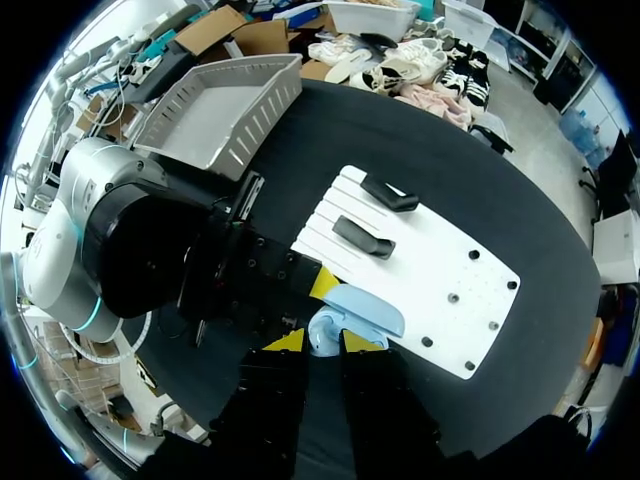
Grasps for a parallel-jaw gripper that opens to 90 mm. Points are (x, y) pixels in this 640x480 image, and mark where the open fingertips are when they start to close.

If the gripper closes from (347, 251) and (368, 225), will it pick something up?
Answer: Yes

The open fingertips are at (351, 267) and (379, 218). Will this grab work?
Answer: Yes

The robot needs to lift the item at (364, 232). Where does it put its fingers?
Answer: [[352, 256], [371, 224]]

